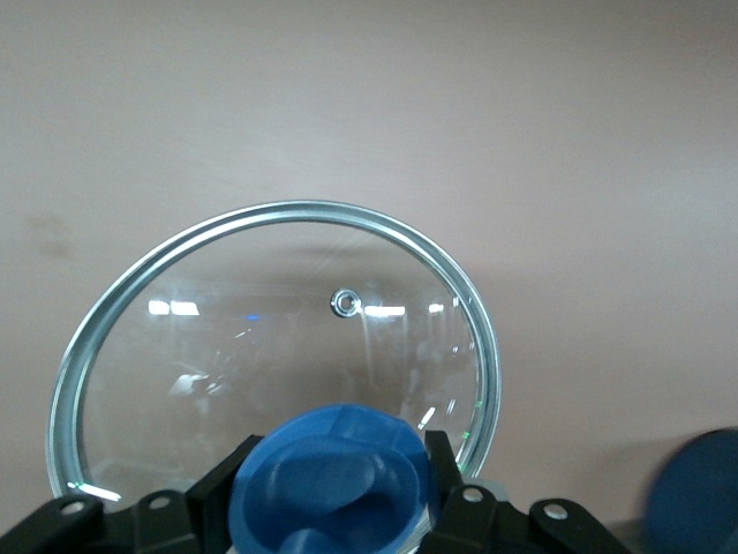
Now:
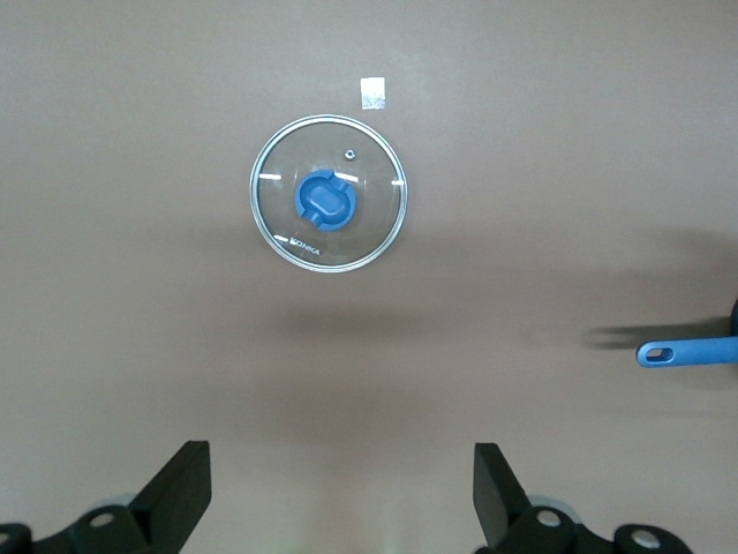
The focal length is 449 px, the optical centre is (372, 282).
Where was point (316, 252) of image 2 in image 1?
out of view
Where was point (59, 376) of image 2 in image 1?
out of view
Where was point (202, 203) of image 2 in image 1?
out of view
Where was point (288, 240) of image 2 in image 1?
out of view
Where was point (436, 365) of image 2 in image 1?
out of view
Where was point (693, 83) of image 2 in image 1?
[520, 208]
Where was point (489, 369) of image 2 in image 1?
out of view
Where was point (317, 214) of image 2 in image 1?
out of view
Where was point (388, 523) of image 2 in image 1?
out of view
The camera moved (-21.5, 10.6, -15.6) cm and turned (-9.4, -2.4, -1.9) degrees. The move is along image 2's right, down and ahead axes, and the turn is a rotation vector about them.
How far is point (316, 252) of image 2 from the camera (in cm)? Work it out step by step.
In image 1: out of view, so can't triangulate
Depth ≈ 51.1 cm
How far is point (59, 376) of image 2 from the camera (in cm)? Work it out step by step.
In image 1: out of view, so can't triangulate
Depth ≈ 54.5 cm
